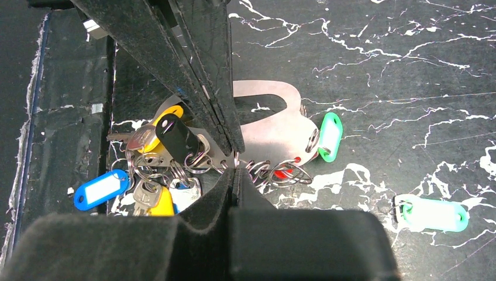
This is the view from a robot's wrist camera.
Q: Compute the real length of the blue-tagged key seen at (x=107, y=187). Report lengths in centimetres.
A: About 5 centimeters
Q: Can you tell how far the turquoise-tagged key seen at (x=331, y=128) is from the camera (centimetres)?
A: About 21 centimeters
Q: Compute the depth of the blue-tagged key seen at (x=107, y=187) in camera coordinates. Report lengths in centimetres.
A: About 20 centimeters
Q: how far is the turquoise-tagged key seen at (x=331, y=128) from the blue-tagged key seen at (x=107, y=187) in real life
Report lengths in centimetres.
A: About 19 centimeters
